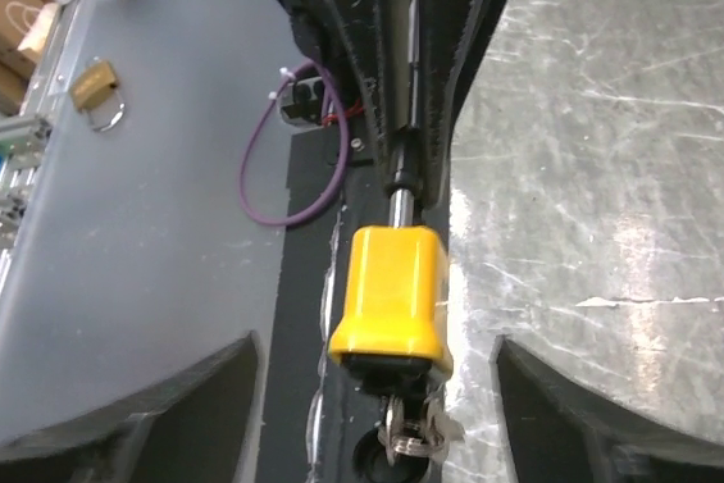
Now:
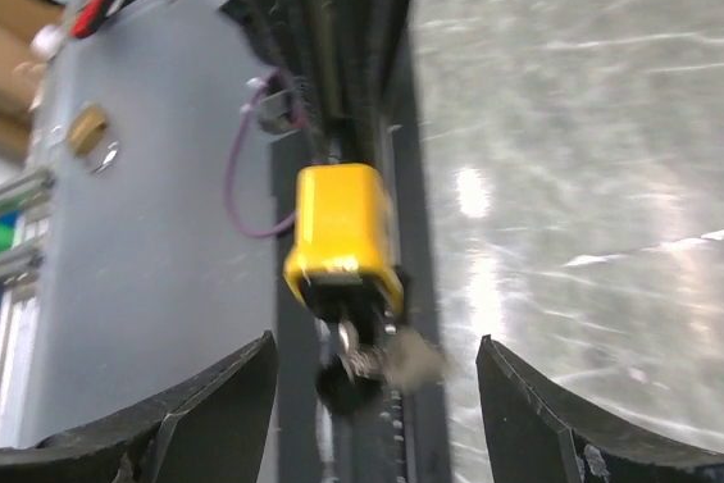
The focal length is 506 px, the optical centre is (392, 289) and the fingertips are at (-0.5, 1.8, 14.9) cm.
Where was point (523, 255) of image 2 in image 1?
[536, 288]
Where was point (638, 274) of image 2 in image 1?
[645, 324]
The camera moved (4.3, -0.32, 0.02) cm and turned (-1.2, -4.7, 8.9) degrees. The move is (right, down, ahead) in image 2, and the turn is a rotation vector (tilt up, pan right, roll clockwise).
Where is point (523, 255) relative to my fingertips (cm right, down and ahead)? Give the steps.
Match in image 1: (536, 288)
Lens distortion: small
Without the rotation = (536, 288) rotated by (1.2, 4.7, -8.9) degrees = (579, 251)
Shift in x = 579 - 523 = 56 px
Pixels from centre = 579 - 392 = 187 px
Depth = (focal length * move right - pixels from centre * move ahead) / shift = (506 * 4.3 - 187 * 0.02) / 56 = (2175.8 - 3.74) / 56 = 2172.06 / 56 = 38.8 cm
Right of the camera = (x - centre x) * depth / focal length = (523 - 392) * 38.8 / 506 = 10.0 cm
Down from the camera = (y - centre y) * depth / focal length = (255 - 289) * 38.8 / 506 = -2.6 cm
Offset = (right, down, depth) - fingertips = (10.0, -2.6, 38.8) - (-0.5, 1.8, 14.9) = (10.5, -4.4, 23.9) cm
Would closing now pinch that exact spot? no
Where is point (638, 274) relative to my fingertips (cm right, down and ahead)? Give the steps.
Match in image 1: (645, 324)
Lens distortion: small
Without the rotation = (645, 324) rotated by (1.2, 4.7, -8.9) degrees = (701, 270)
Shift in x = 701 - 638 = 63 px
Pixels from centre = 701 - 392 = 309 px
Depth = (focal length * move right - pixels from centre * move ahead) / shift = (506 * 4.3 - 309 * 0.02) / 63 = (2175.8 - 6.18) / 63 = 2169.62 / 63 = 34.4 cm
Right of the camera ≈ 16.9 cm
Down from the camera ≈ -1.0 cm
Offset = (right, down, depth) - fingertips = (16.9, -1.0, 34.4) - (-0.5, 1.8, 14.9) = (17.4, -2.8, 19.5) cm
Would closing now pinch that exact spot? no
